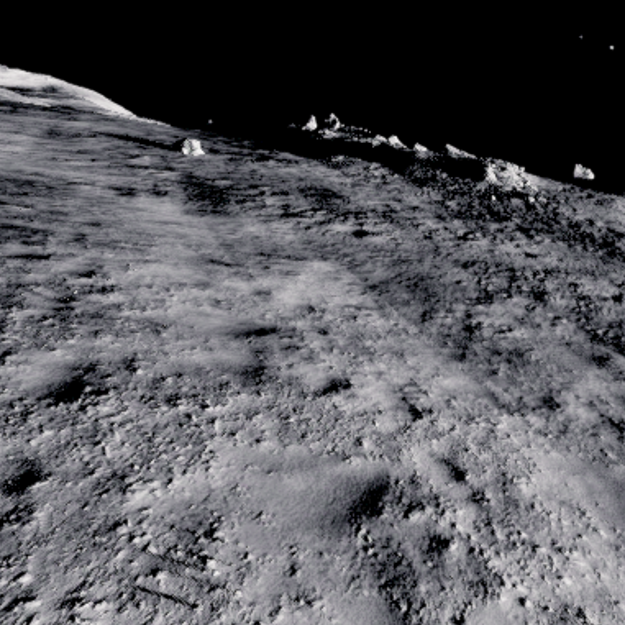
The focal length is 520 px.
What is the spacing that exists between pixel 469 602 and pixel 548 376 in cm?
714

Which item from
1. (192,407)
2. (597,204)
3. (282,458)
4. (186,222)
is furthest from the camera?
(597,204)

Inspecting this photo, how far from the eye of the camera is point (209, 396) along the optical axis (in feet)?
20.1

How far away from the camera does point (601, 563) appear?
5.09 m

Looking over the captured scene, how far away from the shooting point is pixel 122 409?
18.0 feet

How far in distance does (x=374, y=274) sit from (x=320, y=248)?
261 centimetres

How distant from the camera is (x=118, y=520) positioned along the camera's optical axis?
13.6 feet

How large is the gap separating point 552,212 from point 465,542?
38.3 meters

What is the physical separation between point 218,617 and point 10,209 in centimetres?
1129

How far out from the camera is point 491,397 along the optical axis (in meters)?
8.63

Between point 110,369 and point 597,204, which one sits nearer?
point 110,369

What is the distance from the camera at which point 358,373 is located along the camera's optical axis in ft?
26.2

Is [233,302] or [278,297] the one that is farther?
[278,297]

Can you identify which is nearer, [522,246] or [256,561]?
[256,561]

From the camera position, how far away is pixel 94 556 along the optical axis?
3.80 m

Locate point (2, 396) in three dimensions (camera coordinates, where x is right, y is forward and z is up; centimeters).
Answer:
(-283, 521, -73)

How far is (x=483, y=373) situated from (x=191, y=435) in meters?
6.31

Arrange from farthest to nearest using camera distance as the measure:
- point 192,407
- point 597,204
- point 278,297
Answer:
point 597,204, point 278,297, point 192,407

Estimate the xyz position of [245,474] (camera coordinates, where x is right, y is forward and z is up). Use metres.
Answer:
(-0.58, 4.97, -1.42)

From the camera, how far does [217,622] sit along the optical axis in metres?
3.55

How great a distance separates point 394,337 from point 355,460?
207 inches

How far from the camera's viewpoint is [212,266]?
11950 mm

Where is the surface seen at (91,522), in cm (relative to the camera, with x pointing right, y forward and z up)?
(-155, 406, -145)
